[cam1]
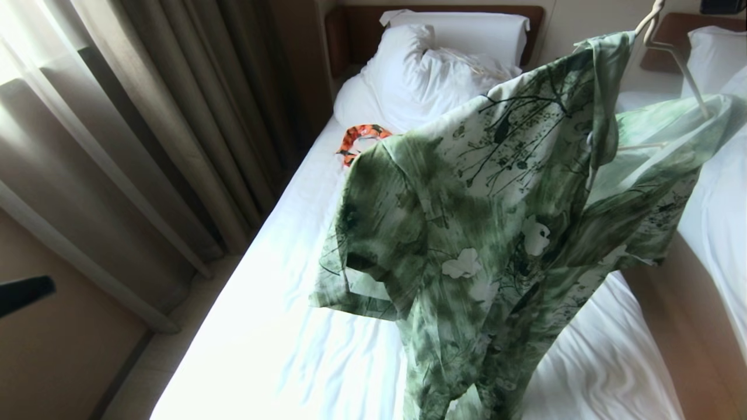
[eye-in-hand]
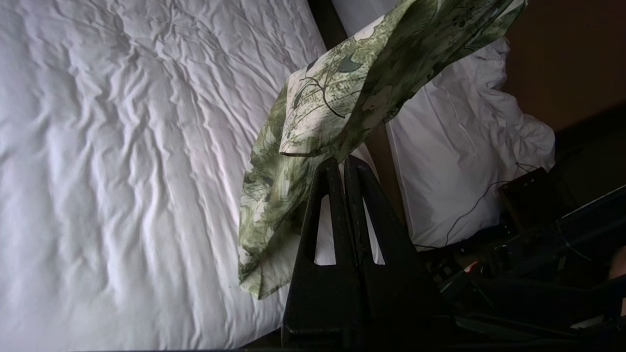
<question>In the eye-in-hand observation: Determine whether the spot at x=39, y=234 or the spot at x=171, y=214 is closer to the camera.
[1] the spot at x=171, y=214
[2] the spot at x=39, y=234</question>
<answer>2</answer>
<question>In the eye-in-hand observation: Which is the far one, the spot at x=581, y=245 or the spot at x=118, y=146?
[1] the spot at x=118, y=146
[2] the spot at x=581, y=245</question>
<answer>1</answer>
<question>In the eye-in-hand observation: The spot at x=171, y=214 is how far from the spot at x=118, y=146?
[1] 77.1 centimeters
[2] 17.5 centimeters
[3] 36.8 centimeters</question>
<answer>2</answer>
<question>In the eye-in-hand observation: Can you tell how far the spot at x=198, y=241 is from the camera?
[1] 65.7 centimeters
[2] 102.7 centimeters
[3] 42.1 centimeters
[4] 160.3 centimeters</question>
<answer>1</answer>
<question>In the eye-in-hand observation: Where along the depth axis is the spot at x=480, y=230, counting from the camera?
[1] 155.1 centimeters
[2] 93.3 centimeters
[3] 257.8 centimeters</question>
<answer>1</answer>
